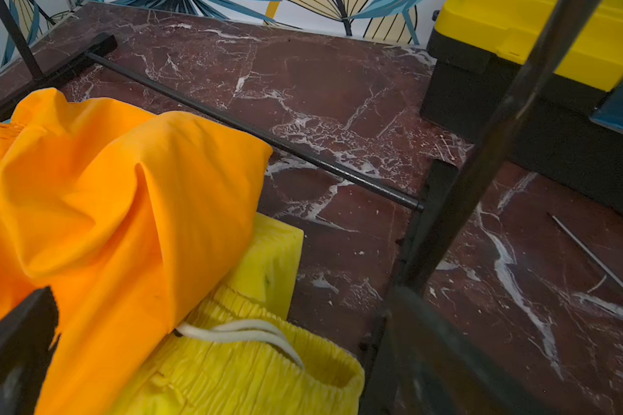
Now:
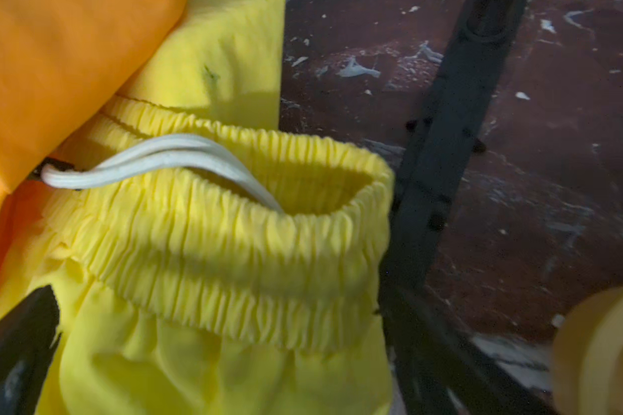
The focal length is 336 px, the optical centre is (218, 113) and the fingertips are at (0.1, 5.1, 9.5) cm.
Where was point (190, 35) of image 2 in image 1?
[258, 252]
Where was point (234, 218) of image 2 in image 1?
[295, 380]
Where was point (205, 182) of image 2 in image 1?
[281, 355]
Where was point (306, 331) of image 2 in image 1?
out of view
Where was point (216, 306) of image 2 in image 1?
out of view
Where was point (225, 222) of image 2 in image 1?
[289, 382]
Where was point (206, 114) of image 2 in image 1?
[263, 306]
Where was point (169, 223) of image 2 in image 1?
[251, 375]
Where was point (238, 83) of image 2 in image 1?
[277, 288]
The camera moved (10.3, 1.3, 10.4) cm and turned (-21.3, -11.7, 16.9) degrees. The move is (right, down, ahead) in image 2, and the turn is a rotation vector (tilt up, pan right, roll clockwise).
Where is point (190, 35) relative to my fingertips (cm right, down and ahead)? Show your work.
In image 1: (258, 252)
Lens distortion: small
Corrected for the turn = (258, 252) rotated by (21.3, 11.7, -16.9) degrees = (345, 98)
Disparity in x = 345 − 190 = 155 px
Pixels from centre = 345 − 218 = 127 px
Depth = (focal length × move right − pixels from centre × move ahead) ÷ disparity = (336 × 10.3 − 127 × 10.4) ÷ 155 = (3460.8 − 1320.8) ÷ 155 = 2140 ÷ 155 = 13.8 cm
Right of the camera ≈ -1.1 cm
Down from the camera ≈ -3.0 cm
Offset = (right, down, depth) − fingertips = (-1.1, -3.0, 13.8) − (0.1, 5.1, 9.5) = (-1.2, -8.1, 4.3) cm
Would closing now pinch that exact spot? no
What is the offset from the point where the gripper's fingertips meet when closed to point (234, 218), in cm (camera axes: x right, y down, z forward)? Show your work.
In image 1: (295, 380)
Lens distortion: small
Corrected for the turn = (295, 380) rotated by (21.3, 11.7, -16.9) degrees = (402, 193)
Disparity in x = 402 − 234 = 168 px
Pixels from centre = 402 − 218 = 184 px
Depth = (focal length × move right − pixels from centre × move ahead) ÷ disparity = (336 × 10.3 − 184 × 10.4) ÷ 168 = (3460.8 − 1913.6) ÷ 168 = 1547.2 ÷ 168 = 9.2 cm
Right of the camera ≈ 0.5 cm
Down from the camera ≈ 2.7 cm
Offset = (right, down, depth) − fingertips = (0.5, 2.7, 9.2) − (0.1, 5.1, 9.5) = (0.4, -2.4, -0.3) cm
Would closing now pinch that exact spot? no
